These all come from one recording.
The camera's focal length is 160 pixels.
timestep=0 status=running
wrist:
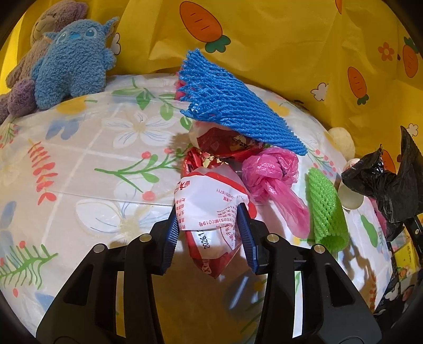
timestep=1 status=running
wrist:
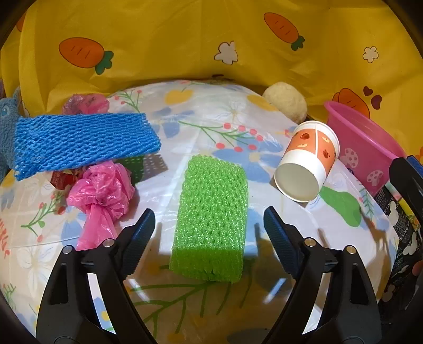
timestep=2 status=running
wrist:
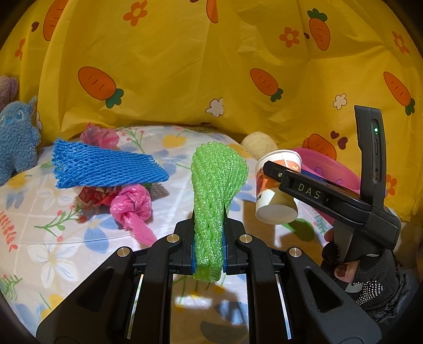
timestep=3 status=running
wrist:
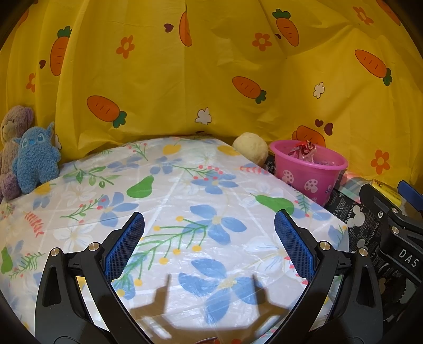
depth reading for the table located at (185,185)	35.4 cm
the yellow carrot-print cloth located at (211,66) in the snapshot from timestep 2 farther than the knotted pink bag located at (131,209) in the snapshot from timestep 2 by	16.9 cm
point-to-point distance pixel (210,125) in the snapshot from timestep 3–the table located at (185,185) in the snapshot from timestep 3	28.3 cm
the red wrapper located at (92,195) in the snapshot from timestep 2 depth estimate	18.6 cm
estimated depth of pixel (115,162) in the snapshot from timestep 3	42.7 cm
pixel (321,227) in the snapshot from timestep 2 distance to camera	25.1 cm
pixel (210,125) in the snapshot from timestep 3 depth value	55.5 cm
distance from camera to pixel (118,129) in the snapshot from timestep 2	41.0 cm
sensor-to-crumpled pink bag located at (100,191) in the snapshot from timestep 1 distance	10.7 cm
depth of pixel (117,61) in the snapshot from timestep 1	27.2 cm
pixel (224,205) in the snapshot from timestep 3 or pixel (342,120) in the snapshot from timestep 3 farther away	pixel (342,120) in the snapshot from timestep 3
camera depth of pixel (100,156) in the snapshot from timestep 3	44.3 cm
